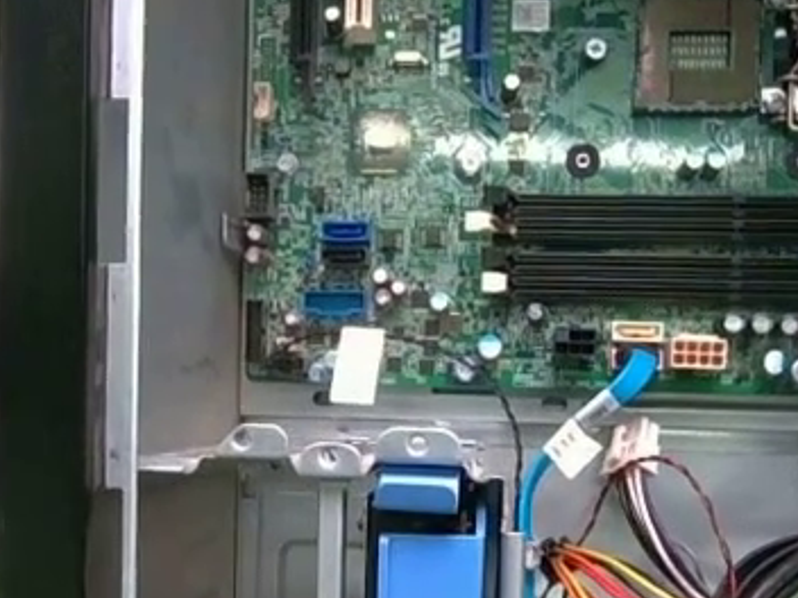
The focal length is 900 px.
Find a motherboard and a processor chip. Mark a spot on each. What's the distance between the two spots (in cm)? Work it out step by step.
Motherboard: at (533, 164), depth ≈ 31.4 cm
Processor chip: at (694, 39), depth ≈ 30.6 cm
Difference across the image ≈ 6.8 cm
Depth difference = 31.4 - 30.6 = 0.8 cm
Total distance = sqrt(difference across the image^2 + depth difference^2) = sqrt(6.8^2 + 0.8^2) = 6.8 cm
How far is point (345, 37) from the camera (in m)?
0.31
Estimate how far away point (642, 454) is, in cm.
31.0
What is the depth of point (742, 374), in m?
0.31
